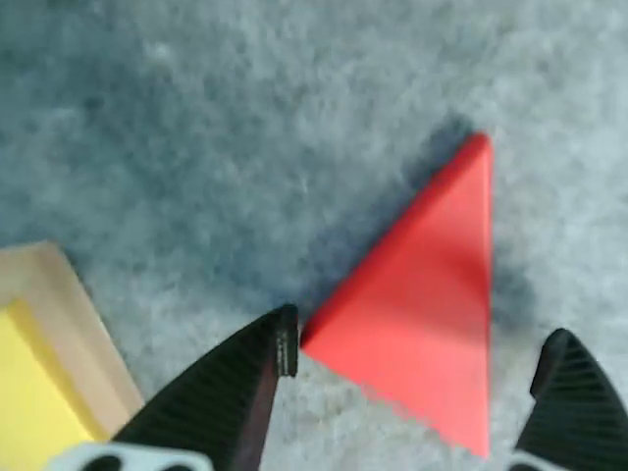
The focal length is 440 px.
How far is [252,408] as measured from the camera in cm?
8.7

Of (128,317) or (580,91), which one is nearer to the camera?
(580,91)

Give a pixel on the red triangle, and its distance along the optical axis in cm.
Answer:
(422, 285), 10.8 cm

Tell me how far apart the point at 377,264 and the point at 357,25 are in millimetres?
53

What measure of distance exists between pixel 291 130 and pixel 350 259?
0.035m

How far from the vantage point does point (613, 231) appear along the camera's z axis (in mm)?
106

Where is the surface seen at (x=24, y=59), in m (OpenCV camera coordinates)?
(-0.064, -0.038, 0.094)

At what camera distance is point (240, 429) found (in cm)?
8.1

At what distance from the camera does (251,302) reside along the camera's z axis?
11.9 centimetres

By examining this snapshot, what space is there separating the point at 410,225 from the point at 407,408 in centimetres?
5.7

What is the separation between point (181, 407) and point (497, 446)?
0.103 meters

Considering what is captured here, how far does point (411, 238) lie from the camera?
102mm

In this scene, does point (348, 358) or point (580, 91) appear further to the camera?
point (348, 358)

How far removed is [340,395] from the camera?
13.2 cm

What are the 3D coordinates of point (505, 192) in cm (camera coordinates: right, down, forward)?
(4.2, -1.0, 10.3)

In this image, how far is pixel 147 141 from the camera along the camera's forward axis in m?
0.101

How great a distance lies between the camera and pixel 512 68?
92 mm
